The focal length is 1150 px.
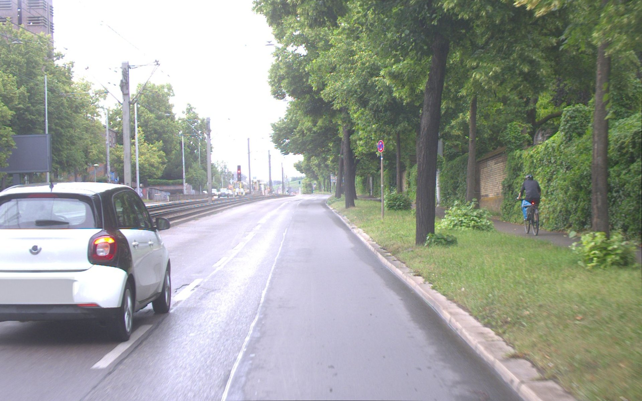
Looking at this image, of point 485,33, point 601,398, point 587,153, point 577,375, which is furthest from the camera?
point 587,153

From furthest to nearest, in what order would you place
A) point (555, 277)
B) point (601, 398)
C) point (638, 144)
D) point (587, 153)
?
point (587, 153) > point (638, 144) > point (555, 277) > point (601, 398)

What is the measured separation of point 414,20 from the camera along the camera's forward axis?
20466 millimetres

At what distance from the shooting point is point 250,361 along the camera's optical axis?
9854 mm

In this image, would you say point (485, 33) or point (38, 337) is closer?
point (38, 337)

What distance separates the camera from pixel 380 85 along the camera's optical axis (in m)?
38.8

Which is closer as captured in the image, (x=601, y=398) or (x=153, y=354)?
(x=601, y=398)

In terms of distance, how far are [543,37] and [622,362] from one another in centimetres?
1218

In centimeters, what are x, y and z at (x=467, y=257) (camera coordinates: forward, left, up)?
(1894, -245, -100)

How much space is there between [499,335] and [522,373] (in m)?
2.10

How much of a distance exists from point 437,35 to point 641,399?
14487 mm

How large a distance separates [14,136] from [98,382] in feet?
226

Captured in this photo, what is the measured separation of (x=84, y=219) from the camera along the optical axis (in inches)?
398

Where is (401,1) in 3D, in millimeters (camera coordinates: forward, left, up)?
(23043, -1658, 3907)

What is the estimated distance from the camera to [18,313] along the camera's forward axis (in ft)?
32.3

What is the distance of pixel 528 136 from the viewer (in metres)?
39.5

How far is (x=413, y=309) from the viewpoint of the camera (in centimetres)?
1375

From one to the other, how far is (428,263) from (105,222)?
29.5 feet

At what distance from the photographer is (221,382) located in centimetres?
881

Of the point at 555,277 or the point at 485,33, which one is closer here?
the point at 555,277

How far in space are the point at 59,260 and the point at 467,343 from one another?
12.8ft

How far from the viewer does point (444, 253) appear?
2059 cm

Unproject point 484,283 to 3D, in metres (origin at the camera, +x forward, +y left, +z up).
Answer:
(14.49, -2.09, -1.09)
